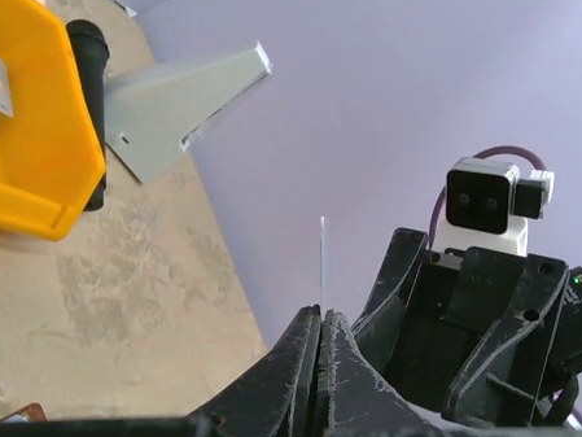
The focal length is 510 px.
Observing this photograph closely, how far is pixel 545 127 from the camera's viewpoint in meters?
0.718

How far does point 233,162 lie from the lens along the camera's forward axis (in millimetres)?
840

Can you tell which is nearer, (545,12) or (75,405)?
(75,405)

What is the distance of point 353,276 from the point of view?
0.779 meters

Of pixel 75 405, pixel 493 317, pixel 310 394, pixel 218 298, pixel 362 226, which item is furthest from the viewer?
pixel 362 226

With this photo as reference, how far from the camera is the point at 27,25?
426mm

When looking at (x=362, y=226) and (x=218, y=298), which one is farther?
(x=362, y=226)

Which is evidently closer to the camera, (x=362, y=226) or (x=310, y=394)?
(x=310, y=394)

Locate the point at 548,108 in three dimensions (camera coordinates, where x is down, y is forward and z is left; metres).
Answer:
(-0.165, 0.719, -0.384)

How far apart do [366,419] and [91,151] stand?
14.92 inches

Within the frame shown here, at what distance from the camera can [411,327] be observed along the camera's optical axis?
0.965 ft

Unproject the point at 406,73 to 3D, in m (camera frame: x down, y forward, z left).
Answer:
(-0.225, 0.779, -0.180)

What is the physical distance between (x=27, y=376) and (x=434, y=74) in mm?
661

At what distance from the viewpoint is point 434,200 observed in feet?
2.474

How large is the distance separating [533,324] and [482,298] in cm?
4.3

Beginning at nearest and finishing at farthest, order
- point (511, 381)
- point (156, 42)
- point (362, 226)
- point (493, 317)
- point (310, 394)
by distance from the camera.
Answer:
point (310, 394)
point (511, 381)
point (493, 317)
point (362, 226)
point (156, 42)

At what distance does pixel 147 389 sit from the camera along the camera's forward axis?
467 millimetres

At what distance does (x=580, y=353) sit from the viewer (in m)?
0.325

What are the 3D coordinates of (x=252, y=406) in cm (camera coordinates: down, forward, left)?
(3.0, 8.0, 0.6)

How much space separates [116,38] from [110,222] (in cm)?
35.0

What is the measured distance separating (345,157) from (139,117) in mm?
329

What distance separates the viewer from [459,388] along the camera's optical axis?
197mm

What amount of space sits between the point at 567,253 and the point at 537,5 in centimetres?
37.7
